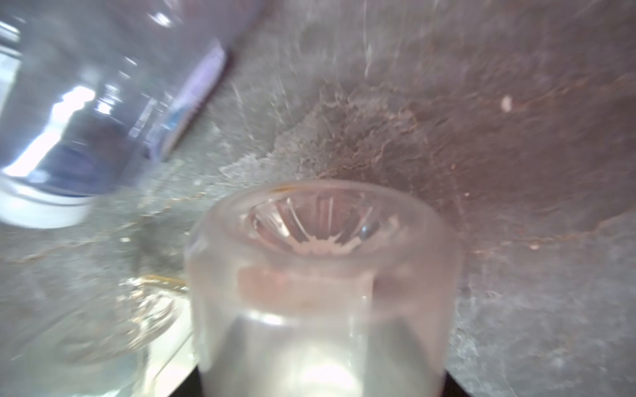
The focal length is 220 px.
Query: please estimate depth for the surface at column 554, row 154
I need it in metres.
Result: around 0.100 m
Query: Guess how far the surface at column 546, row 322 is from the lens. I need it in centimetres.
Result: around 11.3 cm
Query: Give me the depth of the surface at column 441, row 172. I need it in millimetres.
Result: around 106 mm
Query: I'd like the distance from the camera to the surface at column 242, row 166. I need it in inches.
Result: around 4.5 in
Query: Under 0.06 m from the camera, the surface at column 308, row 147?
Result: nope
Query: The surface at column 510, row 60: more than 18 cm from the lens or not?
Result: nope
